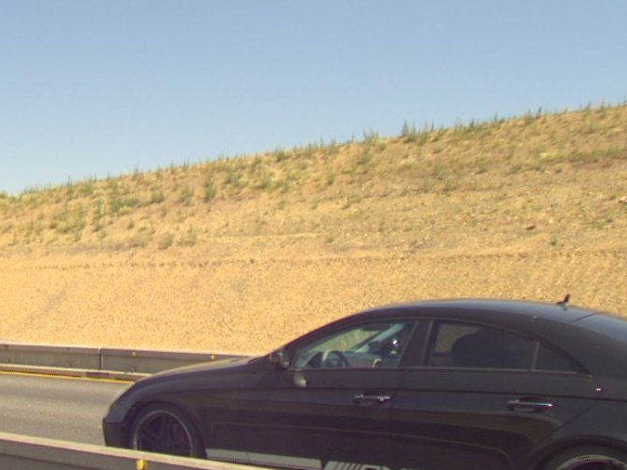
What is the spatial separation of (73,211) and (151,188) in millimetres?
6208

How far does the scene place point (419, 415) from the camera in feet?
18.3

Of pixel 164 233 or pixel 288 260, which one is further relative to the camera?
pixel 164 233

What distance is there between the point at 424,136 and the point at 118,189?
22838 mm

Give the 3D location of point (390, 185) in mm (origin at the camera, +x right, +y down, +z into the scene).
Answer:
(4087, -2693, 54623)

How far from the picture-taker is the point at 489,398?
5.43 metres

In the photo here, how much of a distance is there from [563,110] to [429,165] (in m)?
7.97

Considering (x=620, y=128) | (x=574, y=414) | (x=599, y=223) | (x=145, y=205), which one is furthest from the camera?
(x=145, y=205)

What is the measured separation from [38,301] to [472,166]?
24788mm

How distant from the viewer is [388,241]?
146 ft

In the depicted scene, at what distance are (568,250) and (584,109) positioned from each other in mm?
18484

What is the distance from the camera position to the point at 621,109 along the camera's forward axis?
55.0 m

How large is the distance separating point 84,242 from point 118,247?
31.0ft

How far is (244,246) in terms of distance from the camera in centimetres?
4826

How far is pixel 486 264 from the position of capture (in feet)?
132

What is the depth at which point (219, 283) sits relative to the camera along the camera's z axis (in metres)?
45.2

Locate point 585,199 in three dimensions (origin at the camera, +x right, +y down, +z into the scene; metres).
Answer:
(12.32, -1.56, 47.53)

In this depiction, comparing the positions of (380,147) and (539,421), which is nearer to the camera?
(539,421)

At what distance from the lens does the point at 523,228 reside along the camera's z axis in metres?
42.1

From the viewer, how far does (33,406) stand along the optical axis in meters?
11.3

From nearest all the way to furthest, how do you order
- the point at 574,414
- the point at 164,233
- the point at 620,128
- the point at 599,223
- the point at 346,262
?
the point at 574,414
the point at 599,223
the point at 346,262
the point at 620,128
the point at 164,233

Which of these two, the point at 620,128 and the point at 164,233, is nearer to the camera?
the point at 620,128

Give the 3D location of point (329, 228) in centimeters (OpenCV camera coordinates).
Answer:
(70, -34, 5226)
